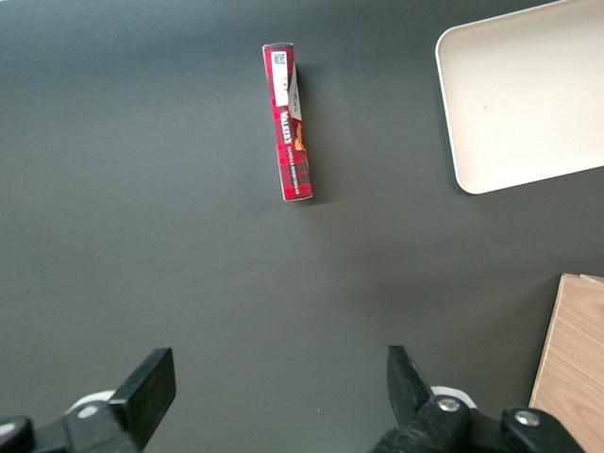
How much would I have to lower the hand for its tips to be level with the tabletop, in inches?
18.2
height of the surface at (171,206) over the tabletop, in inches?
0.0
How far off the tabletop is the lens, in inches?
24.3
